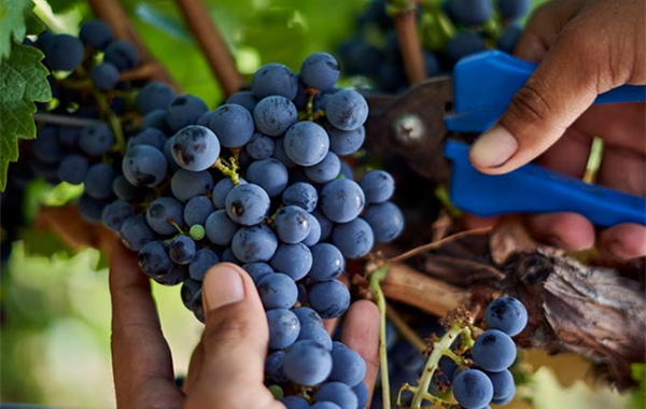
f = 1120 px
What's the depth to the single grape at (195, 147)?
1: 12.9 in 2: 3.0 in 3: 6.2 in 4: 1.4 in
1: 12.9 in
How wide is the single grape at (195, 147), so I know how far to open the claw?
0.6 in
